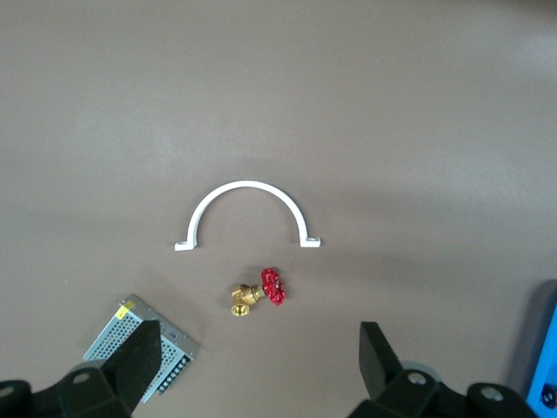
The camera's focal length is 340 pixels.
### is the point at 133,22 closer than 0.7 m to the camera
yes

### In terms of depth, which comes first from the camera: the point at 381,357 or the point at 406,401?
point at 406,401

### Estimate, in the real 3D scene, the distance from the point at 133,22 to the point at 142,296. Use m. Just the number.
0.383

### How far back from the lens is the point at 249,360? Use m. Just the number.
0.503

